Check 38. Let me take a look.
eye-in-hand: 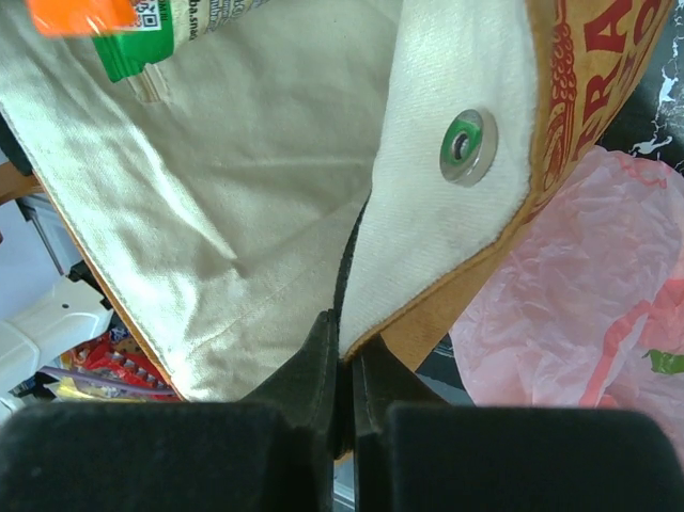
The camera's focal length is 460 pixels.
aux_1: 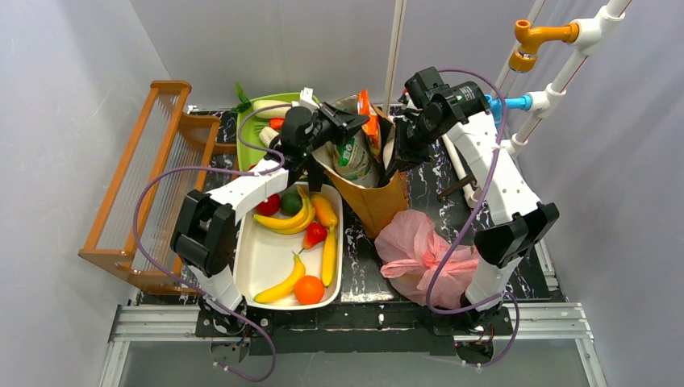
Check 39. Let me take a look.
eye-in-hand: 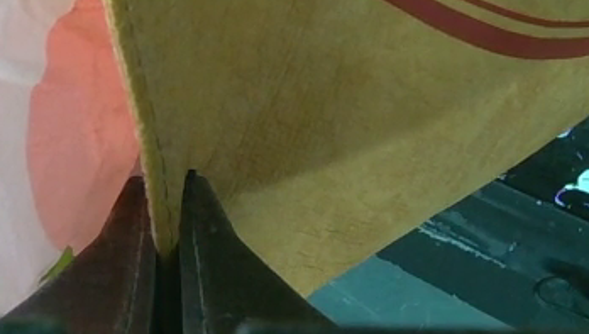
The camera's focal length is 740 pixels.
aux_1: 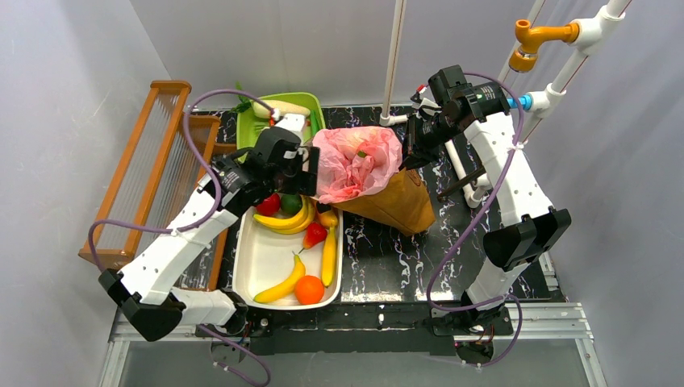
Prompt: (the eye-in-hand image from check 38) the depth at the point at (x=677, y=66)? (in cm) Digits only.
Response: 28.3

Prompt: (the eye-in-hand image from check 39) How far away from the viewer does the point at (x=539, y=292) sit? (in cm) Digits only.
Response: 50.2

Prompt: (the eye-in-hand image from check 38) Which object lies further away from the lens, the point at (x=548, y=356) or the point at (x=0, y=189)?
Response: point at (x=0, y=189)

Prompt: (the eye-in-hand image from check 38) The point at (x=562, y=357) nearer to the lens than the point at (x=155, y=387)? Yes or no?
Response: Yes

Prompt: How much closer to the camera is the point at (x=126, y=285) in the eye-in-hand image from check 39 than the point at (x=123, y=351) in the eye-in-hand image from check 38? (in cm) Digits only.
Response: 71.5

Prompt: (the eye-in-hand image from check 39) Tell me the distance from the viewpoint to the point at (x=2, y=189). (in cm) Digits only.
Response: 12.0

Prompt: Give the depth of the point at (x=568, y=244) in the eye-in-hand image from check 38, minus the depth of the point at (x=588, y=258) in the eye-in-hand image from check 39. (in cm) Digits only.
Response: -21.8

